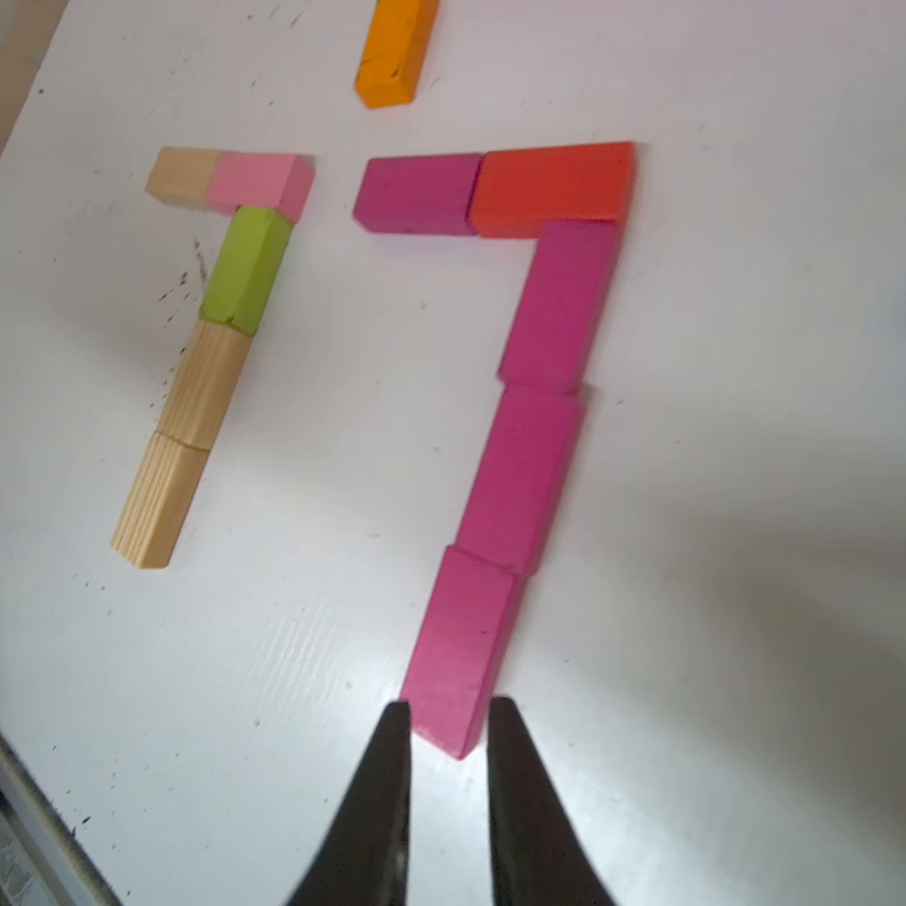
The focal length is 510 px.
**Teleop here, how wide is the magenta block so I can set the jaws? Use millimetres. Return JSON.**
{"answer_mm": 30}

